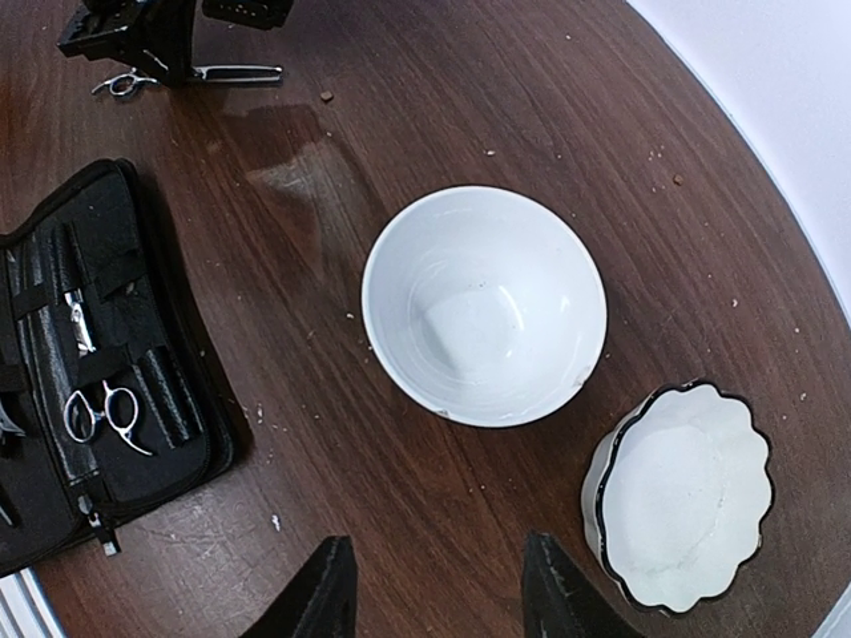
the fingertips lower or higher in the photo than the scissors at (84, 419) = Lower
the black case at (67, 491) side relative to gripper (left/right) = Left
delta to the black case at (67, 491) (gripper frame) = Left: 21.8 cm, down: 8.5 cm, forward: 7.1 cm
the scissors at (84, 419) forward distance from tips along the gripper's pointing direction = 10.1 cm
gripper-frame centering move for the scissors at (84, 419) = Left: 20.6 cm, down: 5.1 cm
